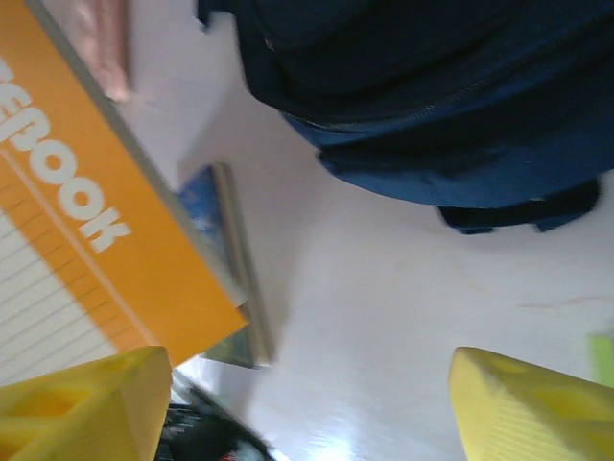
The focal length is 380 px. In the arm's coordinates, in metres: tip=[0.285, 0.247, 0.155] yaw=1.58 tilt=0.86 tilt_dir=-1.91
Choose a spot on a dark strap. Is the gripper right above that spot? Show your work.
Dark strap: pixel (554, 210)
Where the gripper would land: (518, 261)
Offset right in the picture ≈ 0.017 m
Offset up in the picture ≈ 0.029 m
Picture right, in the arm's axes = (cos(yaw), sin(yaw)) = (cos(1.58), sin(1.58)) = (-0.009, 1.000)
Picture up, in the arm's axes = (-sin(yaw), cos(yaw)) = (-1.000, -0.009)
Move = offset right × picture right + offset up × picture up = 0.017 × (-0.009, 1.000) + 0.029 × (-1.000, -0.009) = (-0.029, 0.017) m
New position = tip + move = (0.285, 0.247) + (-0.029, 0.017) = (0.256, 0.264) m
Distance to move = √((-0.029)² + 0.017²) = 0.034 m
Lined up (within 0.02 m)? 0.034 ≥ 0.02, so no
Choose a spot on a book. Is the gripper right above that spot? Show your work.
Book: pixel (109, 273)
Where the gripper would land: (518, 261)
Offset right in the picture ≈ -0.127 m
Offset up in the picture ≈ -0.005 m
Picture right, in the arm's axes = (cos(yaw), sin(yaw)) = (cos(1.58), sin(1.58)) = (-0.009, 1.000)
Picture up, in the arm's axes = (-sin(yaw), cos(yaw)) = (-1.000, -0.009)
Move = offset right × picture right + offset up × picture up = -0.127 × (-0.009, 1.000) + (-0.005) × (-1.000, -0.009) = (0.006, -0.127) m
New position = tip + move = (0.285, 0.247) + (0.006, -0.127) = (0.291, 0.120) m
Distance to move = √(0.006² + (-0.127)²) = 0.127 m
Lined up (within 0.02 m)? 0.127 ≥ 0.02, so no
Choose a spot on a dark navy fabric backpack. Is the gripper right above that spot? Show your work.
Dark navy fabric backpack: pixel (470, 108)
Where the gripper would land: (518, 261)
Offset right in the picture ≈ 0.000 m
Offset up in the picture ≈ 0.068 m
Picture right, in the arm's axes = (cos(yaw), sin(yaw)) = (cos(1.58), sin(1.58)) = (-0.009, 1.000)
Picture up, in the arm's axes = (-sin(yaw), cos(yaw)) = (-1.000, -0.009)
Move = offset right × picture right + offset up × picture up = 0.000 × (-0.009, 1.000) + 0.068 × (-1.000, -0.009) = (-0.068, -0.001) m
New position = tip + move = (0.285, 0.247) + (-0.068, -0.001) = (0.217, 0.246) m
Distance to move = √((-0.068)² + (-0.001)²) = 0.068 m
Lined up (within 0.02 m)? 0.068 ≥ 0.02, so no
